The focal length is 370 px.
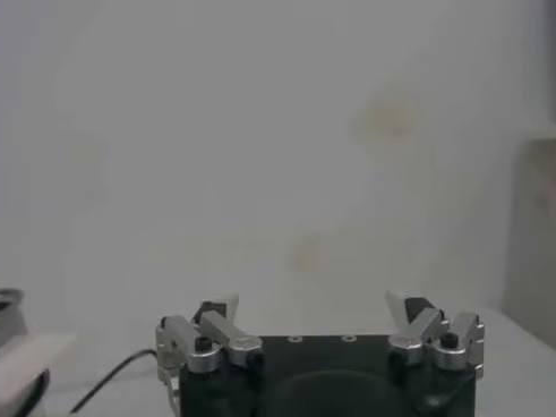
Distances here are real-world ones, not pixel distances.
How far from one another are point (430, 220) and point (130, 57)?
486 mm

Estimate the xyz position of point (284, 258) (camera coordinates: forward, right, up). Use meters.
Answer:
(0.560, 0.011, -0.076)

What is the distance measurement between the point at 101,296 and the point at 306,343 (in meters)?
0.499

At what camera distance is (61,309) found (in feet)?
1.915

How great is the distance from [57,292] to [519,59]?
759 mm

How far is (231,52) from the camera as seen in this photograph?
515mm

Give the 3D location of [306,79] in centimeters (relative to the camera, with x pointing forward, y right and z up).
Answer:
(51.8, 4.0, 17.8)

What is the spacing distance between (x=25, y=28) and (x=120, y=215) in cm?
28.4

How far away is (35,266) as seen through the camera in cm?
57.7

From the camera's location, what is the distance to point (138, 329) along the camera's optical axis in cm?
58.1

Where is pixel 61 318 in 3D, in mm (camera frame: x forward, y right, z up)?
(587, -334, -171)

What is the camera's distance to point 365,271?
0.563 m

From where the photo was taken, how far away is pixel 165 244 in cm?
55.8

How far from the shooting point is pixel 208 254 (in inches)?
22.05

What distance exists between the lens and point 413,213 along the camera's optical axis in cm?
54.8

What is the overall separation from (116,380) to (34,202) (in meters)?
0.299

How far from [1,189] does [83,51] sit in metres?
0.234

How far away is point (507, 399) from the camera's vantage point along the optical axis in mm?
364
